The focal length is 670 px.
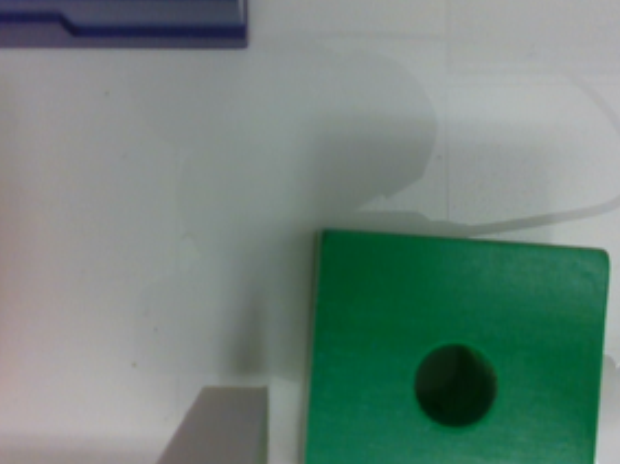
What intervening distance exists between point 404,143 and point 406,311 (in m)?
0.049

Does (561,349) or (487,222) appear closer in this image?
(561,349)

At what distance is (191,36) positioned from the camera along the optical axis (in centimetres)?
15.9

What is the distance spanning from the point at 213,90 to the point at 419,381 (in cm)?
8.8

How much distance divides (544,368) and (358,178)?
0.062 meters

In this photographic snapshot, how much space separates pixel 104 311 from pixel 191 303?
22 mm

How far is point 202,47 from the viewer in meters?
0.165

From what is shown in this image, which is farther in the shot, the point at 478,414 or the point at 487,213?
the point at 487,213

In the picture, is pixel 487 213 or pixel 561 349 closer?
pixel 561 349

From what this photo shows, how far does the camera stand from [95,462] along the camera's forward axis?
0.549ft

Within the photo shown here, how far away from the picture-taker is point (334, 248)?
13.8 cm

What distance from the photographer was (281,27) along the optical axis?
0.167 meters

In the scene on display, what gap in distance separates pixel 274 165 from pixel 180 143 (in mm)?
24

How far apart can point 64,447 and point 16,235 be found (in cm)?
5.4

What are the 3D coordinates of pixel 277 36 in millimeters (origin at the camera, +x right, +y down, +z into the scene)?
(-8, -49, 168)

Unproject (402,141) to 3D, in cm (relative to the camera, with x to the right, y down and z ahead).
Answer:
(2.3, -2.3, 16.9)

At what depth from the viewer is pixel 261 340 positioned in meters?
0.168

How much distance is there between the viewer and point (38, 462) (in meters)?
0.167

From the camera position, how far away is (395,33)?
0.168 metres

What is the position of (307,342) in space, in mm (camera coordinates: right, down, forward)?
(-1, 28, 168)

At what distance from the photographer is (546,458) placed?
140 mm
